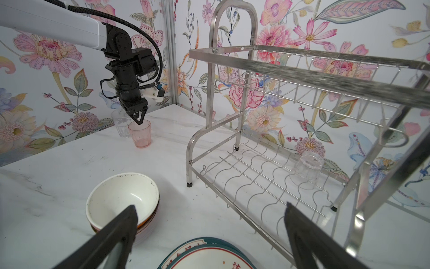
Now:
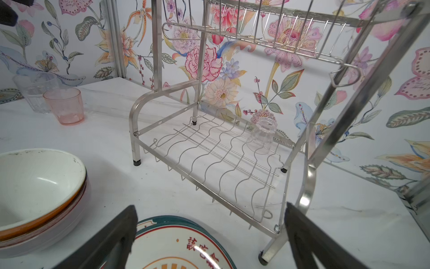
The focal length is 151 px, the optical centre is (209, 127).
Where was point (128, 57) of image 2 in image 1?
[181, 88]
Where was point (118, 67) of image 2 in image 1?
[173, 95]
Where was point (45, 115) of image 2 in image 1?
[126, 139]
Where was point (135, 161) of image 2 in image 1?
[188, 183]
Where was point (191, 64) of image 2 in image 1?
[234, 93]
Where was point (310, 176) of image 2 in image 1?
[357, 227]
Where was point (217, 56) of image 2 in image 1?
[259, 86]
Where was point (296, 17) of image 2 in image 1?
[342, 59]
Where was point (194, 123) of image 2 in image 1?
[237, 149]
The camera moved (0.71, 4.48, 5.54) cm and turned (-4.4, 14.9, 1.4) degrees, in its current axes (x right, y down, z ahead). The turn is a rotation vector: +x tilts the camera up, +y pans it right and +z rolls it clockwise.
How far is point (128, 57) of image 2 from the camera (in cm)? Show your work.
Match in image 1: (181, 88)
Lens distortion: small, but non-square pixels can throw off triangulation
Depth ~ 73.7 cm
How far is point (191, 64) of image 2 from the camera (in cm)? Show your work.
Match in image 1: (234, 93)
Lens distortion: small, but non-square pixels can throw off triangulation
Depth ~ 61.5 cm
